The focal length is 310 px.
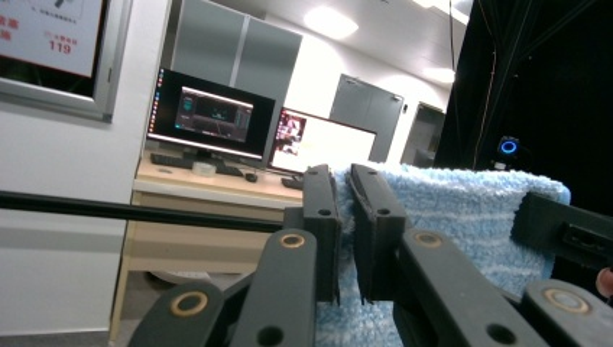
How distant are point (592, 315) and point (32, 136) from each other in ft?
4.416

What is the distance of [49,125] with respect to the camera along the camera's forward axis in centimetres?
102.1

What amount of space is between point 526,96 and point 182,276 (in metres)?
1.927

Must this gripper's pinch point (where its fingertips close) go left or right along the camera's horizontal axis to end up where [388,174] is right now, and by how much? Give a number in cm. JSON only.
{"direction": "right", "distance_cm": 2.1}

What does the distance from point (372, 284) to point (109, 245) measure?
1.380 metres

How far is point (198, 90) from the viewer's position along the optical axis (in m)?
1.586

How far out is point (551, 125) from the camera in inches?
51.06

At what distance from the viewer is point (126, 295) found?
5.214 ft

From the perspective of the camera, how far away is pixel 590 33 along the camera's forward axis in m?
1.183

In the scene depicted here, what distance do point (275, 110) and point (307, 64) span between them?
2.788 m

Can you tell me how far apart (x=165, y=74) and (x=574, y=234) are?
5.443ft

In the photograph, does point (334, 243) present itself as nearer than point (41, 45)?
Yes

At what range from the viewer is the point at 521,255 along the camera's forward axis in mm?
148

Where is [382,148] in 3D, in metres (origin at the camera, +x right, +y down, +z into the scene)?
(1.267, -0.430, 5.281)

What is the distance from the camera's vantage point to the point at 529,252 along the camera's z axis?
0.149 meters

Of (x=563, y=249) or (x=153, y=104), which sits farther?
(x=153, y=104)

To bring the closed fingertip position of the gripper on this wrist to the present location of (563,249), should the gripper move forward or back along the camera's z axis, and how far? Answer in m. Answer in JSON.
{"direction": "forward", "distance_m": 0.029}

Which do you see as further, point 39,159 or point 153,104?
point 153,104

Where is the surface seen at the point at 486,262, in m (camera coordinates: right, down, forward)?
(0.082, 0.040, 0.142)

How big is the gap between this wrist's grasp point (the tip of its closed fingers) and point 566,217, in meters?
0.113

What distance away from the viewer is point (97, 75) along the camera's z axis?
1.034 metres

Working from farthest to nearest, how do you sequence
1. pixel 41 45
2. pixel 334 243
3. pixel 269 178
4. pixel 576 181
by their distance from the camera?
pixel 269 178 → pixel 576 181 → pixel 41 45 → pixel 334 243

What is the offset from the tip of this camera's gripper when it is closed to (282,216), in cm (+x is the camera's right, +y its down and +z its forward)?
(-12.4, 19.1, 135.9)

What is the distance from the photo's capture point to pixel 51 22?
95.2 centimetres

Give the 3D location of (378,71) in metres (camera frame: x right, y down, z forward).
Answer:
(1.107, -1.593, 4.883)

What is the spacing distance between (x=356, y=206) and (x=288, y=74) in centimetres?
195.0

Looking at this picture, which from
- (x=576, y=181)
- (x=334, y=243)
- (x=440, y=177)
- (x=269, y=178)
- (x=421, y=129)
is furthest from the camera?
(x=421, y=129)
